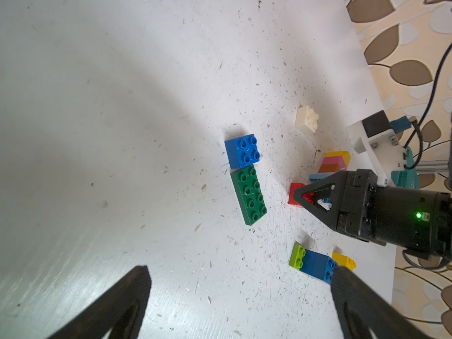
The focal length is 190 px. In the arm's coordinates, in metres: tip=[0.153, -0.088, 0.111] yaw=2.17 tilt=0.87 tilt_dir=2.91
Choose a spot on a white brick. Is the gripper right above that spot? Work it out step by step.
White brick: at (307, 119)
Going straight down, the gripper lands at: (166, 234)
Gap right in the image ~ 0.206 m
Gap up in the image ~ 0.137 m
Image right, in the arm's axes = (cos(yaw), sin(yaw)) = (cos(2.17), sin(2.17)) = (-0.564, 0.826)
Image up, in the arm's axes = (-sin(yaw), cos(yaw)) = (-0.826, -0.564)
Move = gap right * image right + gap up * image up = 0.206 * (-0.564, 0.826) + 0.137 * (-0.826, -0.564) = (-0.229, 0.093) m
New position = tip + move = (0.153, -0.088) + (-0.229, 0.093) = (-0.076, 0.005) m
Length of the move = sqrt((-0.229)**2 + 0.093**2) = 0.247 m
Lined up (within 0.02 m)? 0.247 >= 0.02, so no
